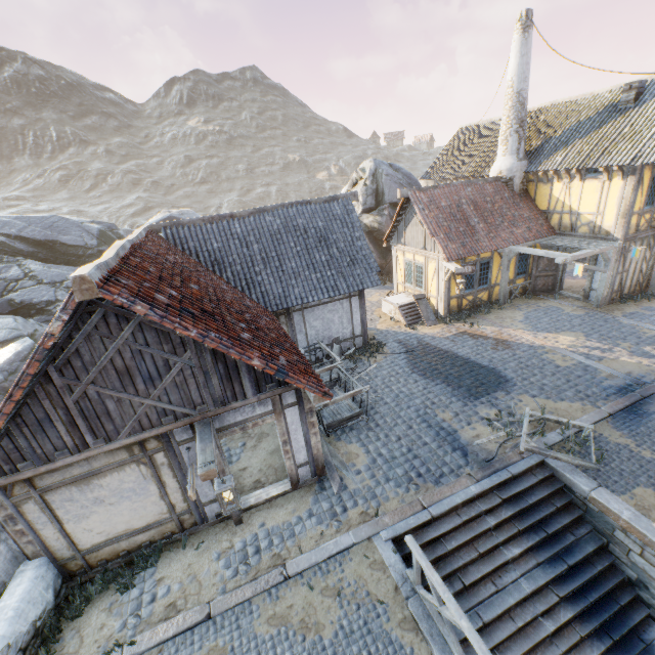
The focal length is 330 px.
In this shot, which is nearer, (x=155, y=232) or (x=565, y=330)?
(x=155, y=232)

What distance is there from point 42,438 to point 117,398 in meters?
1.22

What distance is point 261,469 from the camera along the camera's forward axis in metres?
8.70

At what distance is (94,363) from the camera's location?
16.8 feet

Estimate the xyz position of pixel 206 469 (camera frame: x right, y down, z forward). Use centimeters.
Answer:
(-185, 216, 499)

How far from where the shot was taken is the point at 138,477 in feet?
20.9

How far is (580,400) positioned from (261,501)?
9.37 metres

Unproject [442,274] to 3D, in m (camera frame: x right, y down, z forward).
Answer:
(5.16, -2.36, 14.67)

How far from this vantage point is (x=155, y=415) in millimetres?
5777

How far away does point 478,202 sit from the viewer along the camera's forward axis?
1564 centimetres

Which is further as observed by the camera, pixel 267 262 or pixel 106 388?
pixel 267 262

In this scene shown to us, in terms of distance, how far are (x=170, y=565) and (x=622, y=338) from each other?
1601 cm

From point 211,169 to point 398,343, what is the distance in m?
67.9

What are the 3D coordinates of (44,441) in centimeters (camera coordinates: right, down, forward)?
(-453, 183, 525)

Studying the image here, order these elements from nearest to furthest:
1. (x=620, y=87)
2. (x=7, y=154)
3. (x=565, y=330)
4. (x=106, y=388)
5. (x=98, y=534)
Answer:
1. (x=106, y=388)
2. (x=98, y=534)
3. (x=565, y=330)
4. (x=620, y=87)
5. (x=7, y=154)

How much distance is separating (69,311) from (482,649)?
6.77 m

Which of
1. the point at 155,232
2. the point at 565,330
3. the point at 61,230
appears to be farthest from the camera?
the point at 61,230

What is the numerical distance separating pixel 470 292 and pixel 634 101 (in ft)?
32.0

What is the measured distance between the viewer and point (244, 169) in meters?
68.7

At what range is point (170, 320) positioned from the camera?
470 centimetres

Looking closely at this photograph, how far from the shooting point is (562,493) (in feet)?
25.1

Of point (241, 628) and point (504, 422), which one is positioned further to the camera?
point (504, 422)

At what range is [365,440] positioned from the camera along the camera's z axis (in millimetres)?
9180
